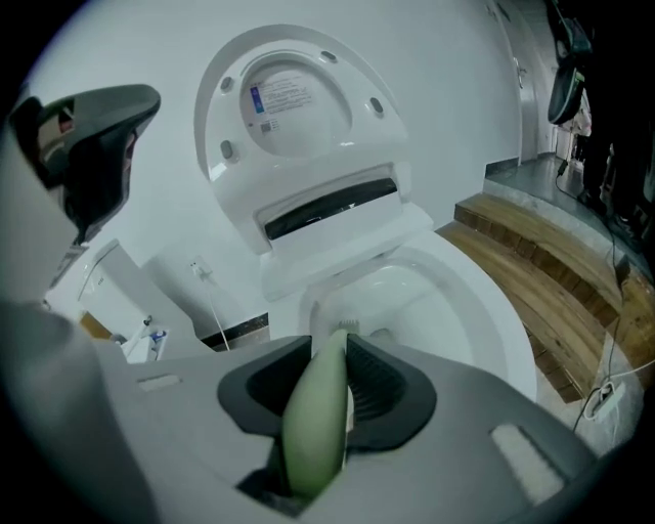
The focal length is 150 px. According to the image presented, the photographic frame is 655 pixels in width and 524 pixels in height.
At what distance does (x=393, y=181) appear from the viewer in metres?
0.30

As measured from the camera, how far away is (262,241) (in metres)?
0.28

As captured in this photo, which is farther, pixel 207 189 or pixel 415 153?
pixel 415 153

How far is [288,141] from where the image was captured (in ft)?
0.93

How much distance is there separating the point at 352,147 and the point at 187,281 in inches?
27.55

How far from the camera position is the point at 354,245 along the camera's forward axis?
1.000 ft

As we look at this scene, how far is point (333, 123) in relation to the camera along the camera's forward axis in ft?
0.94

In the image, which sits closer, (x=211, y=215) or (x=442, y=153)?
(x=211, y=215)

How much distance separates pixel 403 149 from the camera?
10.22 inches

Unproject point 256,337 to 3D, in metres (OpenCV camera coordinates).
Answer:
(-0.365, 0.390, 0.677)

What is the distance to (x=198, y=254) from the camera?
440mm

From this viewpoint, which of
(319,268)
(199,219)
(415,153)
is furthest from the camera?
(415,153)

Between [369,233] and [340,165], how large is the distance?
5.76 inches

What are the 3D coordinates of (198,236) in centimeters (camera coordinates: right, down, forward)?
(-43.4, -7.3, 41.4)

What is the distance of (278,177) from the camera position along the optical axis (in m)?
0.23

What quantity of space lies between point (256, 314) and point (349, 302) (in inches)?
19.74

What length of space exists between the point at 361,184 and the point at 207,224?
0.47 meters
